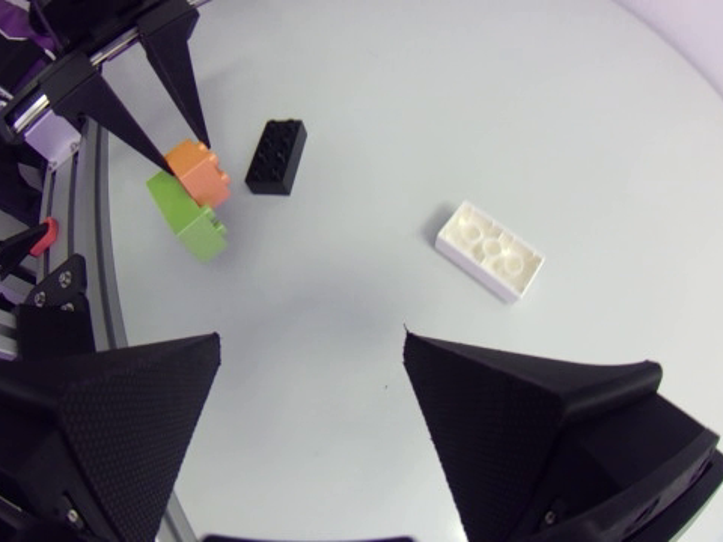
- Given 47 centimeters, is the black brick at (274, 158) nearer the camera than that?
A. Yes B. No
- A
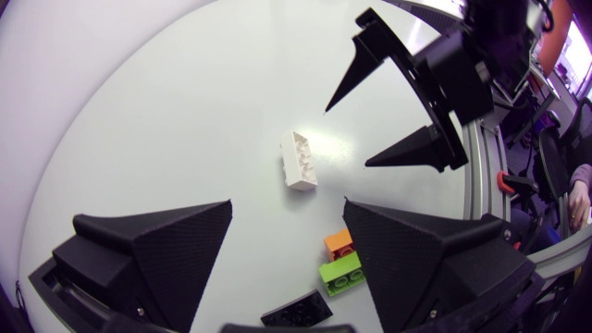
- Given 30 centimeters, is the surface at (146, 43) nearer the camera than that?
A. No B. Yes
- A
